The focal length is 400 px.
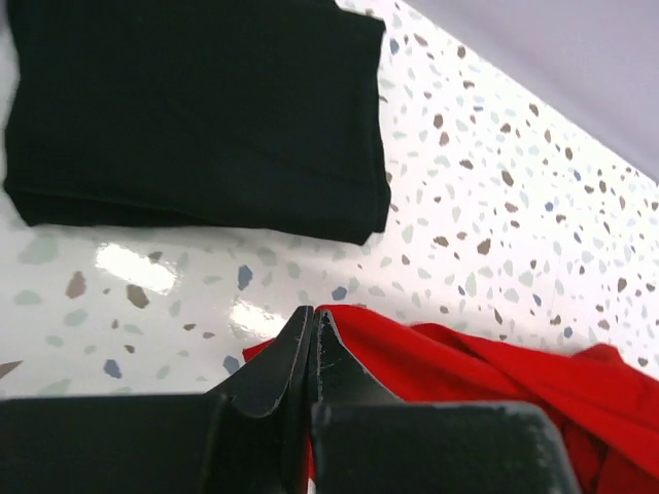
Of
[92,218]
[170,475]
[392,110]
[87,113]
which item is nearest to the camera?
[170,475]

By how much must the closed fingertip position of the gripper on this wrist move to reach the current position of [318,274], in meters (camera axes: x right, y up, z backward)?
(-0.008, 0.002, -0.223)

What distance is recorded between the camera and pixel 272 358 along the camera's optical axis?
95 mm

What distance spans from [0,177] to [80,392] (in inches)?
6.30

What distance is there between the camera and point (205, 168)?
0.952 feet

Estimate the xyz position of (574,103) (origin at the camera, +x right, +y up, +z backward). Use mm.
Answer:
(337, 208, -563)

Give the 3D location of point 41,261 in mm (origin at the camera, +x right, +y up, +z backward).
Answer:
(-217, -9, -293)

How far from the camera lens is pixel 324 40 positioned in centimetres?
35.2

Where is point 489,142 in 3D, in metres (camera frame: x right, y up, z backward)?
(0.189, 0.133, -0.493)

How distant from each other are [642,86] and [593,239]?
0.208 meters

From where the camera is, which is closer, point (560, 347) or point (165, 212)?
point (165, 212)

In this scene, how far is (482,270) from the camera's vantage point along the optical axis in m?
0.443

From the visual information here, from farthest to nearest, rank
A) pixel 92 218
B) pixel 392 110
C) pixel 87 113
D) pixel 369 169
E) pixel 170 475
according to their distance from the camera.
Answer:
pixel 392 110 > pixel 369 169 > pixel 92 218 > pixel 87 113 > pixel 170 475

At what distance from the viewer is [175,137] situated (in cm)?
28.6

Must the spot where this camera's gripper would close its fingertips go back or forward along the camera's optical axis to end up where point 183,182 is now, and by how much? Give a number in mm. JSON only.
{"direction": "forward", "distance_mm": 133}

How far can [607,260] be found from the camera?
0.524 metres

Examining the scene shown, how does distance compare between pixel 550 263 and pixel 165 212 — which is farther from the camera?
pixel 550 263

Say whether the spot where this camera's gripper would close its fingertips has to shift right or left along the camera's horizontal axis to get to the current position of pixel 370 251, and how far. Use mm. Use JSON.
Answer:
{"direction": "right", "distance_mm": 42}

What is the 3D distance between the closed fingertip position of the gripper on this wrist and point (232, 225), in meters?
0.188

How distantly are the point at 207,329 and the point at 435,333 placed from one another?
21.0 cm

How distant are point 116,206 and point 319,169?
0.154 metres

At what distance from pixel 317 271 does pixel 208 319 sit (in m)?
0.105

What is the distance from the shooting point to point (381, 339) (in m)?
0.335

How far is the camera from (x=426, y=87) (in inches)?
18.69

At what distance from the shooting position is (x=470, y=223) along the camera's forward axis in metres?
0.451

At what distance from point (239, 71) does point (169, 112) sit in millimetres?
68

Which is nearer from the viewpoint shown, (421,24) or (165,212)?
(165,212)
